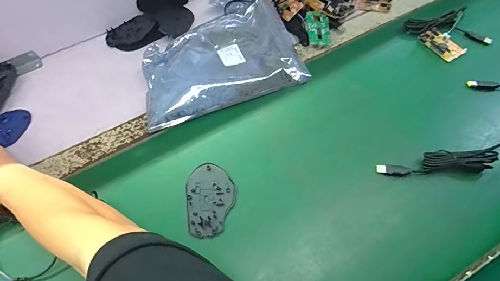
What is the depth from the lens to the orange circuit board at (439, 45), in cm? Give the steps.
Opposite edges: (424, 32), (458, 57)
True size across the line of sight ≈ 8.3 cm
Size in the image = √((458 − 424)² + (57 − 32)²) = 42 px
Focal length ≈ 310 px
Depth = focal length × true size / size in the image = 310 × 8.3 / 42 = 61.3 cm
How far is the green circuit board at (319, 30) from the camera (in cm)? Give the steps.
Opposite edges: (317, 12), (317, 46)
True size across the line of sight ≈ 6.8 cm
Size in the image = 46 − 12 = 34 px
Depth = focal length × true size / size in the image = 310 × 6.8 / 34 = 62.0 cm
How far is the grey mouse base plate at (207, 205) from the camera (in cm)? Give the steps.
Opposite edges: (210, 162), (210, 238)
True size across the line of sight ≈ 11.2 cm
Size in the image = 238 − 162 = 76 px
Depth = focal length × true size / size in the image = 310 × 11.2 / 76 = 45.7 cm
